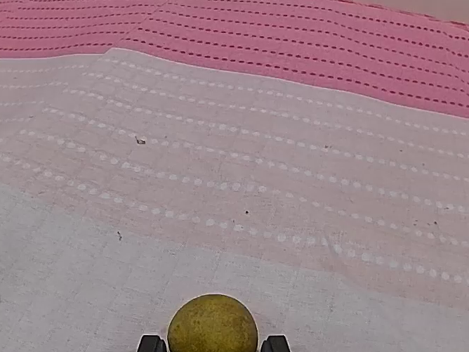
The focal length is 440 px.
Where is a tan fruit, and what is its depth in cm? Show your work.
Location: (213, 333)
Endpoints: (168, 333), (257, 332)
Size in the image = √((257 − 168)² + (333 − 332)²) = 89 px
True size ≈ 2.3 cm
Depth = focal length × true size / size in the image = 440 × 2.3 / 89 = 11.4 cm
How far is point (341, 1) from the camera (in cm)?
31.9
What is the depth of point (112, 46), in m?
0.257
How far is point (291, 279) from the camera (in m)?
0.146
